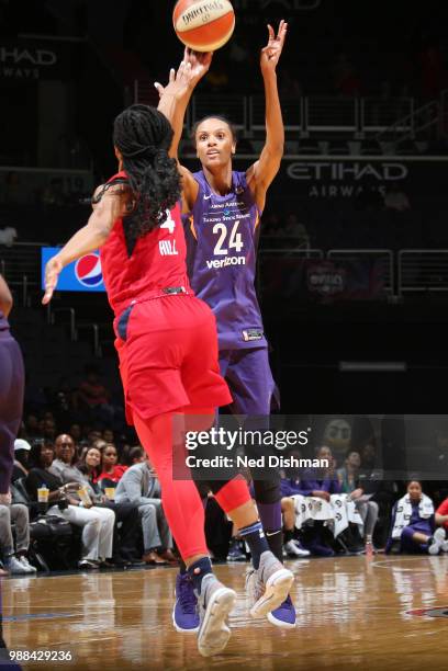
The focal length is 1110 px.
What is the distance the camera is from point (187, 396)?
4.64 metres

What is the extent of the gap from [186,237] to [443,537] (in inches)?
348

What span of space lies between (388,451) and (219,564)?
4.83 metres

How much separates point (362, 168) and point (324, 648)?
15896mm

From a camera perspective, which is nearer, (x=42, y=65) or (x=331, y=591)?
(x=331, y=591)

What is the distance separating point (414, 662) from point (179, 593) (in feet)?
4.08

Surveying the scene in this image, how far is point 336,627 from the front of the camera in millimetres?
5688

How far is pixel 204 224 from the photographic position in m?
5.68

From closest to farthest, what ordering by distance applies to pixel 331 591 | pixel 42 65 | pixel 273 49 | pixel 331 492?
pixel 273 49, pixel 331 591, pixel 331 492, pixel 42 65

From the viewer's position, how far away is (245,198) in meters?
5.79

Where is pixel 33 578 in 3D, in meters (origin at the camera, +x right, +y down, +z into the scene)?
(-1.71, 2.18, 9.95)

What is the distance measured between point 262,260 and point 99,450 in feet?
19.6

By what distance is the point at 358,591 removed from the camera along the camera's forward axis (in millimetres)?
7926

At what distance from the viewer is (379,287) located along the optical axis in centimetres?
1795

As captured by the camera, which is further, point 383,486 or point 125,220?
point 383,486

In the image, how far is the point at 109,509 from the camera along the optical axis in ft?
38.5

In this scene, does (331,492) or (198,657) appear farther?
(331,492)

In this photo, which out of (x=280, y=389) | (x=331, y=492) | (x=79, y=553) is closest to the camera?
(x=79, y=553)

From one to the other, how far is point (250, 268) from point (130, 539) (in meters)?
6.97

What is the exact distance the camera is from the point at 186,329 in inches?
180

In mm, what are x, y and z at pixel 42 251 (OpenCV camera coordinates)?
(-2904, -1342, 17719)

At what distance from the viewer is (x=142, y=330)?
4.55 metres

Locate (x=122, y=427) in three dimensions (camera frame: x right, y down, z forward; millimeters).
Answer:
(-1536, 1386, 16766)
